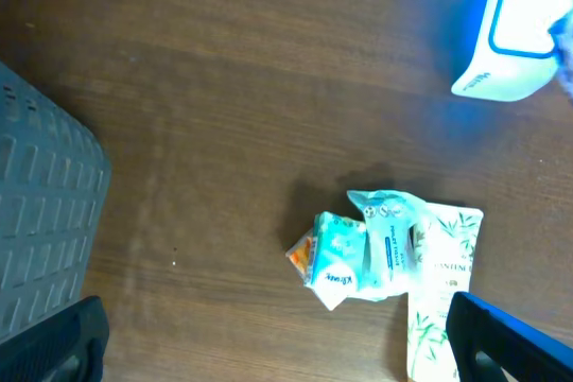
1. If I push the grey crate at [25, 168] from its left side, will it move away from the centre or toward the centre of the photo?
toward the centre
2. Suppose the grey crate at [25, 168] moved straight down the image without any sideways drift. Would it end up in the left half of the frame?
yes
